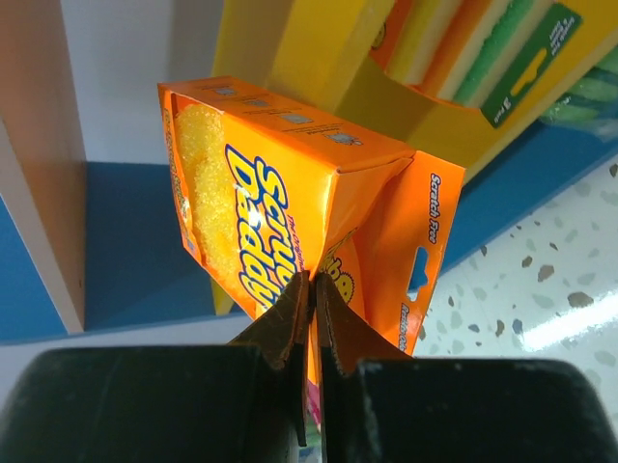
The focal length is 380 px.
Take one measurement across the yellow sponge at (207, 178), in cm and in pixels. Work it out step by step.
Actual size ≈ 9.1 cm
Edges: (193, 104), (229, 286)
Apparent size = sqrt((229 - 193)^2 + (286 - 104)^2) = 186 px
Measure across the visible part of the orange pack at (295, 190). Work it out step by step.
Actual size ≈ 10.3 cm
Edges: (251, 315), (323, 113)
Apparent size = sqrt((323 - 251)^2 + (315 - 113)^2) = 214 px
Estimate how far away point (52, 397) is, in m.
0.031
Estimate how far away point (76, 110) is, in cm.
35.4
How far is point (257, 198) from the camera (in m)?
0.150
